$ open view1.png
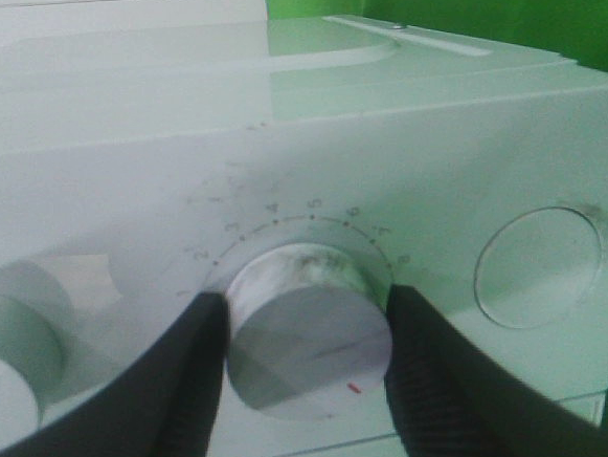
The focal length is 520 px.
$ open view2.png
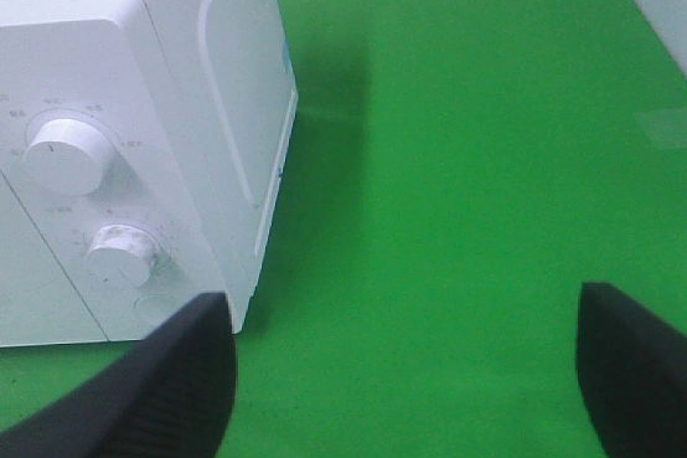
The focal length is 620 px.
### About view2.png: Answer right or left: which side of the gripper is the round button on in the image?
left

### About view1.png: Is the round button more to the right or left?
right

